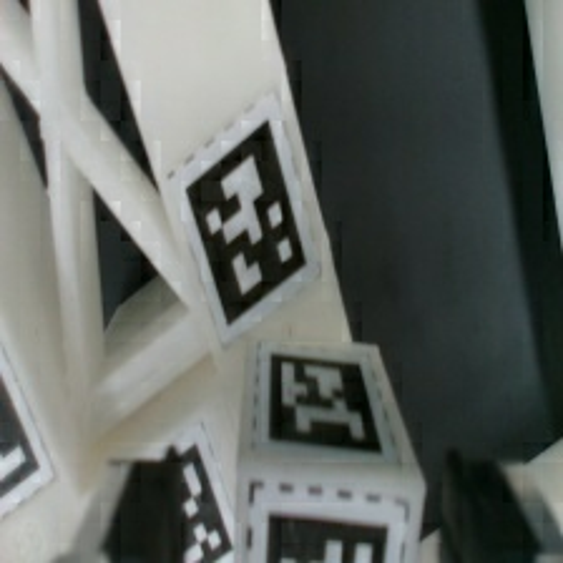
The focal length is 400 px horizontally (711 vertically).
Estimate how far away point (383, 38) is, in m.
0.174
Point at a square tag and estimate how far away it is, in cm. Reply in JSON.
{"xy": [242, 209], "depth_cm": 8.8}
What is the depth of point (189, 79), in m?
0.083
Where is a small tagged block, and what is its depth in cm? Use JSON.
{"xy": [23, 461], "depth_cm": 10.1}
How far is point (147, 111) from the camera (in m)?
0.084
